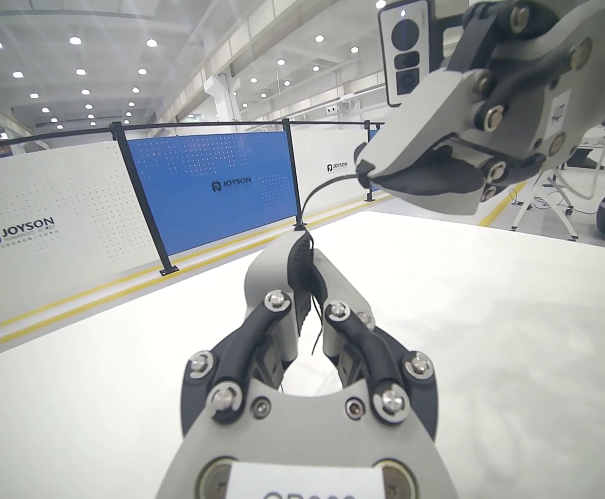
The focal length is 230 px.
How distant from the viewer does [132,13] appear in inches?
114.90

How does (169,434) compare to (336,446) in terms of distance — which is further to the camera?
(169,434)

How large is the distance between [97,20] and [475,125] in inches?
203.66

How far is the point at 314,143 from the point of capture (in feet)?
8.853

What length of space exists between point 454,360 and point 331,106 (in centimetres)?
603.8

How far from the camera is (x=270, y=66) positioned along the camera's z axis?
5024mm

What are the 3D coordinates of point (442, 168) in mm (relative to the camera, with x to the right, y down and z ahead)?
(52, -31, 86)

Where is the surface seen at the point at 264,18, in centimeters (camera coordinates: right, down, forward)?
(-84.0, -448.7, 409.7)

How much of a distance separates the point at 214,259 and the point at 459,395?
7.182 feet

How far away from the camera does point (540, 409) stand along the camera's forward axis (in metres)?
0.160

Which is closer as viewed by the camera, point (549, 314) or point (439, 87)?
point (439, 87)

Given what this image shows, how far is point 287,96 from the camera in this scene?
5.503 m

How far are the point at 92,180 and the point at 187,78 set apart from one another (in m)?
4.545

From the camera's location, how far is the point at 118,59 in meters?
3.579

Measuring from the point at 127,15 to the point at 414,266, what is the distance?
16.802ft

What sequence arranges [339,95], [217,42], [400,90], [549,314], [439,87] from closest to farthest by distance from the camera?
[439,87] < [400,90] < [549,314] < [217,42] < [339,95]

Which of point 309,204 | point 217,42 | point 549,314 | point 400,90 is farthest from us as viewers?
point 217,42

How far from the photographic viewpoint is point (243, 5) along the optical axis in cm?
364.7

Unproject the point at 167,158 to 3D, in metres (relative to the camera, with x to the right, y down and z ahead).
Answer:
(-1.122, -0.737, 1.767)

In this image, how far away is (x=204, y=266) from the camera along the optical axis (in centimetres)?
201.9

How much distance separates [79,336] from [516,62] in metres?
0.513

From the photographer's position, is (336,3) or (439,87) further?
(336,3)

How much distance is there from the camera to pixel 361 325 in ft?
0.272
